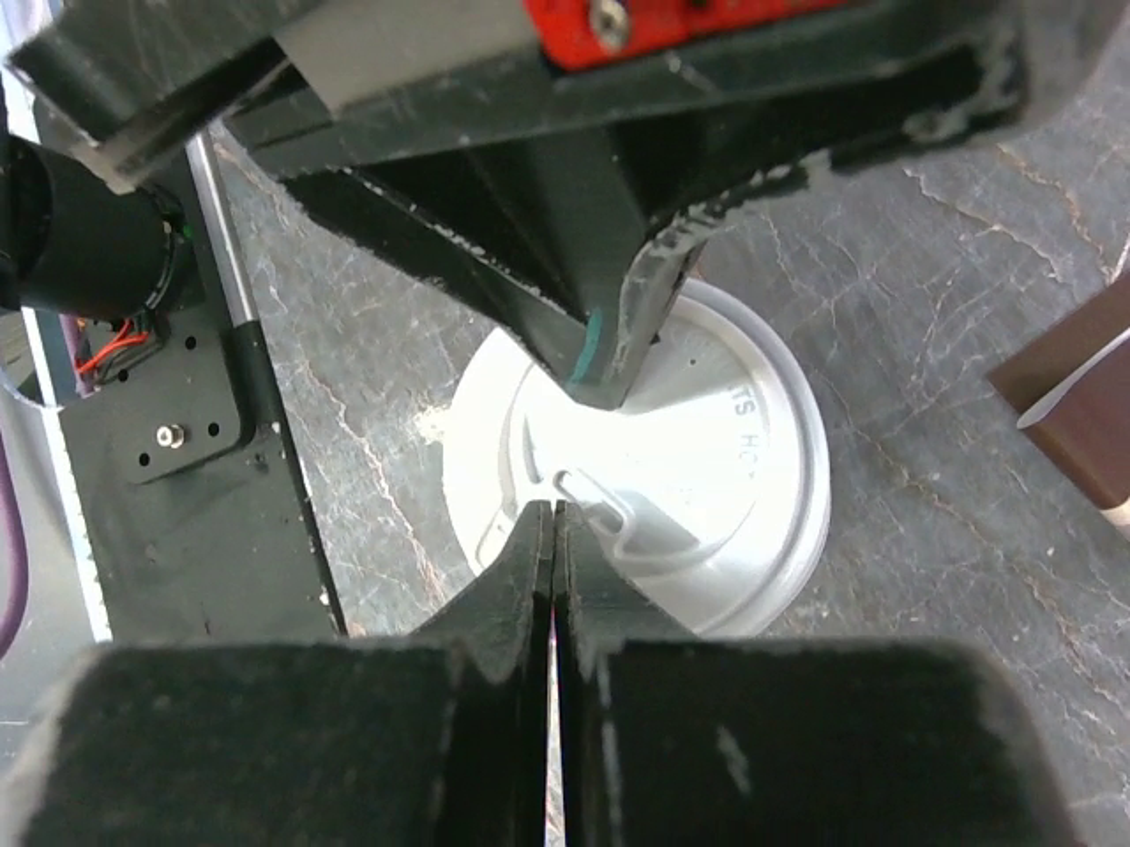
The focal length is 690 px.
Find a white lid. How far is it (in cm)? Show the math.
Position in the image: (700, 480)
Edge pixels: (458, 389), (828, 494)
Apparent size = √((828 - 458)² + (494 - 389)²) = 385 px
True size ≈ 8.6 cm
Depth = focal length · true size / apparent size = 690 · 8.6 / 385 = 15.4 cm
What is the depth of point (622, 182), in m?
0.08
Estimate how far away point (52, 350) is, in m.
0.34
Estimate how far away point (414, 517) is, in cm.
27.7
